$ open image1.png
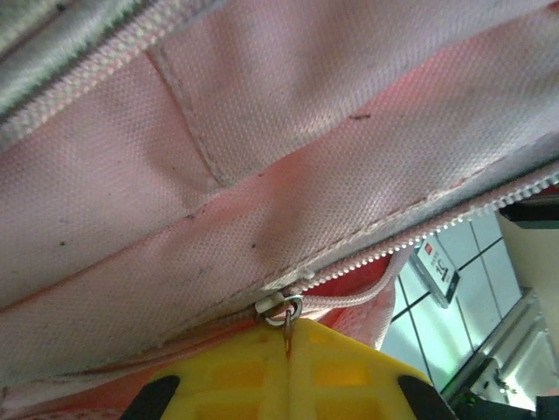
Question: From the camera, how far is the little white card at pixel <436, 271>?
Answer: 397 mm

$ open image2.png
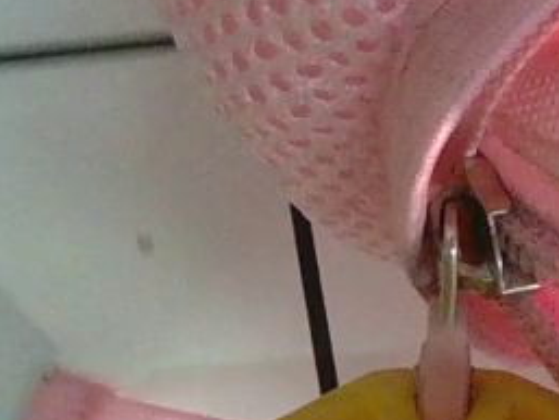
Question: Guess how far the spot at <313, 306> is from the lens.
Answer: 182 mm

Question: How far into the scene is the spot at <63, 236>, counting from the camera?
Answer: 182 mm

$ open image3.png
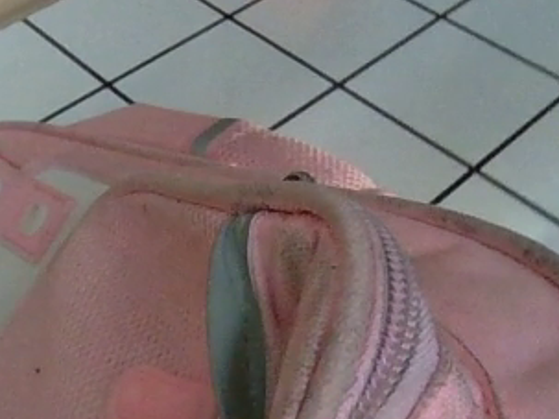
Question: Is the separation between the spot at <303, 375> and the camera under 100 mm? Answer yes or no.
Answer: yes

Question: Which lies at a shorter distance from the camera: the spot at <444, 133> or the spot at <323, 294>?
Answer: the spot at <323, 294>

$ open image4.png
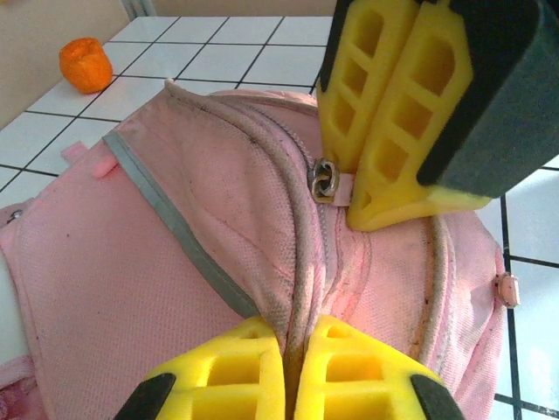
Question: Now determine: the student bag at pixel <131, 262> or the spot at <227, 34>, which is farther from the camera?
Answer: the spot at <227, 34>

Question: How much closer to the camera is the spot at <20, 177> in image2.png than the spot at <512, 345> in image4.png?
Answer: 32 mm

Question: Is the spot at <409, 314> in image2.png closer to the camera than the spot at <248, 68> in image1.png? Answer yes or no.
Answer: no

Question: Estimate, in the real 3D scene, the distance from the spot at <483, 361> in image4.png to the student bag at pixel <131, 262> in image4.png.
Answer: 152 mm

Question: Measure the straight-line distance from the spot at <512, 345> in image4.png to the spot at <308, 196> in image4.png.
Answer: 207 mm

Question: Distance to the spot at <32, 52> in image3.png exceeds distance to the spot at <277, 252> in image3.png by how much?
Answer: 364 mm

